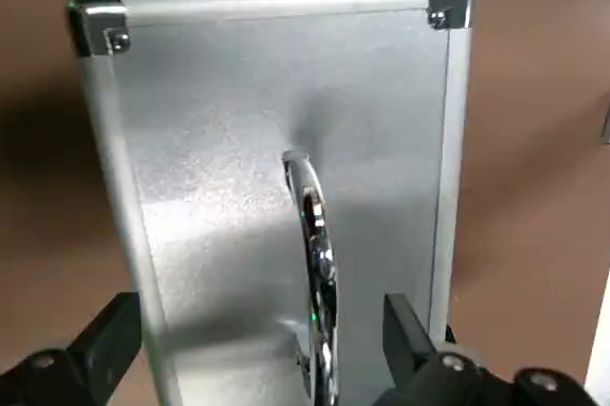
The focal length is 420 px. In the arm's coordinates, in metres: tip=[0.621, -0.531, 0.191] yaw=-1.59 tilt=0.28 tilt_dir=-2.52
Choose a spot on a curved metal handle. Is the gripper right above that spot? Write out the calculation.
Curved metal handle: at (311, 256)
Spot straight below the gripper: (258, 260)
Gap right in the picture ~ 0.016 m
Gap up in the picture ~ 0.022 m
Picture right, in the arm's axes = (cos(yaw), sin(yaw)) = (cos(-1.59), sin(-1.59)) = (-0.019, -1.000)
Picture up, in the arm's axes = (-sin(yaw), cos(yaw)) = (1.000, -0.019)
Move = gap right * picture right + gap up * picture up = 0.016 * (-0.019, -1.000) + 0.022 * (1.000, -0.019) = (0.022, -0.016) m
Target = tip + move = (0.621, -0.531) + (0.022, -0.016) = (0.643, -0.547) m
Distance to move = sqrt(0.022**2 + (-0.016)**2) = 0.027 m
Lined up (within 0.02 m)? 0.027 >= 0.02, so no
